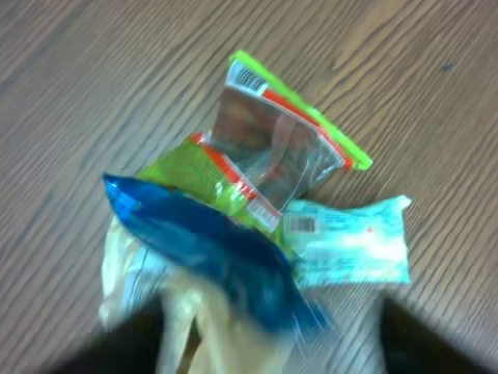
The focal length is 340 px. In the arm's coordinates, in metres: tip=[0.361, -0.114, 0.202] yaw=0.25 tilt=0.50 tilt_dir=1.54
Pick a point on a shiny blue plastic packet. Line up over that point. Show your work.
Shiny blue plastic packet: pixel (224, 252)
Going straight down, the gripper lands at: (238, 242)
Offset right in the image ≈ -0.010 m
Offset up in the image ≈ -0.008 m
Image right, in the arm's axes = (cos(yaw), sin(yaw)) = (cos(0.25), sin(0.25)) = (0.969, 0.247)
Image up, in the arm's axes = (-sin(yaw), cos(yaw)) = (-0.247, 0.969)
Move = offset right × image right + offset up × image up = -0.010 × (0.969, 0.247) + (-0.008) × (-0.247, 0.969) = (-0.008, -0.010) m
New position = tip + move = (0.361, -0.114) + (-0.008, -0.010) = (0.353, -0.124) m
Distance to move = √((-0.008)² + (-0.010)²) = 0.013 m
Already lined up (within 0.02 m)? 0.013 < 0.02, so yes
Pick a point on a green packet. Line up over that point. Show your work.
Green packet: pixel (245, 165)
Going straight down, the gripper lands at: (238, 242)
Offset right in the image ≈ 0.004 m
Offset up in the image ≈ 0.059 m
Image right, in the arm's axes = (cos(yaw), sin(yaw)) = (cos(0.25), sin(0.25)) = (0.969, 0.247)
Image up, in the arm's axes = (-sin(yaw), cos(yaw)) = (-0.247, 0.969)
Move = offset right × image right + offset up × image up = 0.004 × (0.969, 0.247) + 0.059 × (-0.247, 0.969) = (-0.011, 0.058) m
New position = tip + move = (0.361, -0.114) + (-0.011, 0.058) = (0.350, -0.056) m
Distance to move = √((-0.011)² + 0.058²) = 0.059 m
Already lined up (within 0.02 m)? 0.059 ≥ 0.02, so no
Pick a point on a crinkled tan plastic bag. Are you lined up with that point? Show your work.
Crinkled tan plastic bag: pixel (127, 273)
Going straight down, the gripper lands at: (238, 242)
Offset right in the image ≈ -0.085 m
Offset up in the image ≈ -0.026 m
Image right, in the arm's axes = (cos(yaw), sin(yaw)) = (cos(0.25), sin(0.25)) = (0.969, 0.247)
Image up, in the arm's axes = (-sin(yaw), cos(yaw)) = (-0.247, 0.969)
Move = offset right × image right + offset up × image up = -0.085 × (0.969, 0.247) + (-0.026) × (-0.247, 0.969) = (-0.076, -0.046) m
New position = tip + move = (0.361, -0.114) + (-0.076, -0.046) = (0.285, -0.160) m
Distance to move = √((-0.076)² + (-0.046)²) = 0.089 m
Lined up (within 0.02 m)? 0.089 ≥ 0.02, so no
